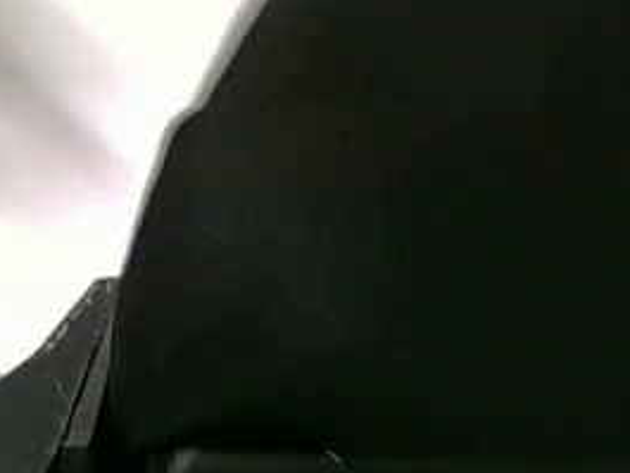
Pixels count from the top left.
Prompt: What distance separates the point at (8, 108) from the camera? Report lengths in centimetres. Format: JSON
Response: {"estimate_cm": 38.7}

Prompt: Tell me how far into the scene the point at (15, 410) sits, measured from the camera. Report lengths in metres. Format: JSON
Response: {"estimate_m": 0.089}

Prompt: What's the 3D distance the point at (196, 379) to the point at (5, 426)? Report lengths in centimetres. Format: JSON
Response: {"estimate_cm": 2.2}

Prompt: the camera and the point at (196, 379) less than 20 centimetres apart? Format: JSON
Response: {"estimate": true}

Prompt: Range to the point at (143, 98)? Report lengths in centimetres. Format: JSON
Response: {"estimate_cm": 36.1}

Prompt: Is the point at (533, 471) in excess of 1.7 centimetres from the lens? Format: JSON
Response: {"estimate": true}

